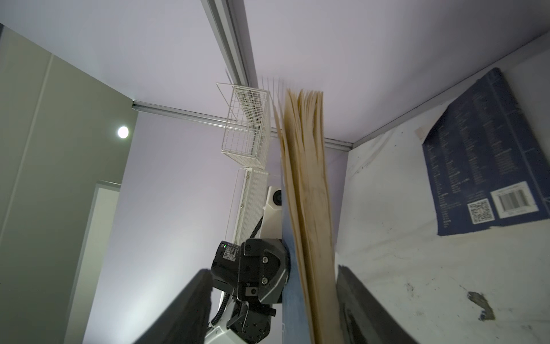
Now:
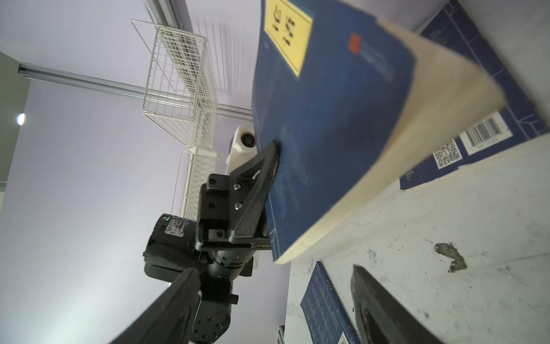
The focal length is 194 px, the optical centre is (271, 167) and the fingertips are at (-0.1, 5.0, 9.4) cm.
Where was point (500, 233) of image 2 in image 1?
[525, 294]
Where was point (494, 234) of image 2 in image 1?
[521, 294]
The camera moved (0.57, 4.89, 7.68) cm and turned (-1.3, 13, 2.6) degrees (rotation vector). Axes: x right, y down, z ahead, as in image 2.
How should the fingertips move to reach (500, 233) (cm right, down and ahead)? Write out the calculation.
Same point in image 1: (525, 294)
Lens distortion: small
Without the rotation = (525, 294) rotated by (1.3, -13, -2.6) degrees = (433, 254)
Shift in x = 433 − 500 = -67 px
Pixels from centre = 433 − 271 = 162 px
Depth = (focal length × move right − pixels from centre × move ahead) ÷ shift = (194 × 0.57 − 162 × 7.68) ÷ (-67) = (110.58 − 1244.16) ÷ (-67) = -1133.58 ÷ (-67) = 16.9 cm
Right of the camera ≈ 19.9 cm
Down from the camera ≈ 5.4 cm
From the fingertips = (right, down, depth) − fingertips = (19.9, 5.4, 16.9) − (-0.1, 5.0, 9.4) = (20.0, 0.4, 7.5) cm
Between the fingers? no
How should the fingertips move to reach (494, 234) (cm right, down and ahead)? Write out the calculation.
Same point in image 1: (521, 294)
Lens distortion: small
Without the rotation = (521, 294) rotated by (1.3, -13, -2.6) degrees = (431, 254)
Shift in x = 431 − 494 = -63 px
Pixels from centre = 431 − 271 = 160 px
Depth = (focal length × move right − pixels from centre × move ahead) ÷ shift = (194 × 0.57 − 160 × 7.68) ÷ (-63) = (110.58 − 1228.8) ÷ (-63) = -1118.22 ÷ (-63) = 17.7 cm
Right of the camera ≈ 20.4 cm
Down from the camera ≈ 5.8 cm
From the fingertips = (right, down, depth) − fingertips = (20.4, 5.8, 17.7) − (-0.1, 5.0, 9.4) = (20.5, 0.8, 8.3) cm
Between the fingers? no
